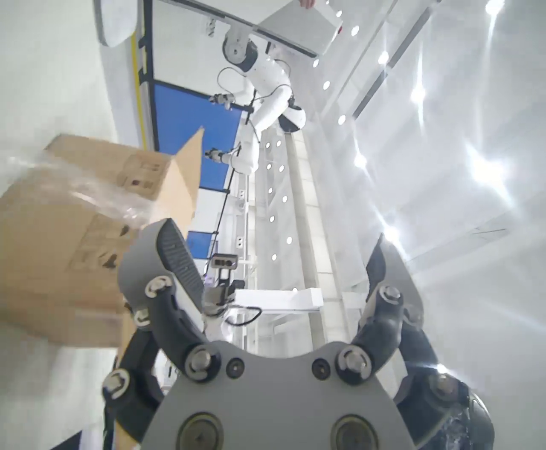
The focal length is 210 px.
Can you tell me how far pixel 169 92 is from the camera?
2055 mm

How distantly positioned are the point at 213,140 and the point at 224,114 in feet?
1.24

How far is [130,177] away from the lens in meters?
0.27

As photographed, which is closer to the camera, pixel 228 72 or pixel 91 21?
pixel 91 21

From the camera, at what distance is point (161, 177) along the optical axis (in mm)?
283

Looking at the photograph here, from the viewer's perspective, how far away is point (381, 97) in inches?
239.55

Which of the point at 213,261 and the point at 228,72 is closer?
the point at 213,261

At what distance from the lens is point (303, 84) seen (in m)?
9.35

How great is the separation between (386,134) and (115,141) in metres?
6.91

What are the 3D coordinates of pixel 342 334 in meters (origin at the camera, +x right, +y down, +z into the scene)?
(2.117, 3.603, 6.612)

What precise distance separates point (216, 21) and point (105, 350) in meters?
2.33

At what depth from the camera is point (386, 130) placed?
231.07 inches

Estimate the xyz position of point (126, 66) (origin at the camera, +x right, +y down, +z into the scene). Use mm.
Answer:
(-1289, -1345, 1616)

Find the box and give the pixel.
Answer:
(72, 221)

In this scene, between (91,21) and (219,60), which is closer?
(91,21)

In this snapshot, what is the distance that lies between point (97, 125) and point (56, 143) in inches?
5.73

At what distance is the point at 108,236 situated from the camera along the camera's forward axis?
8.47 inches

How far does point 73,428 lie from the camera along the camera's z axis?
0.38 metres
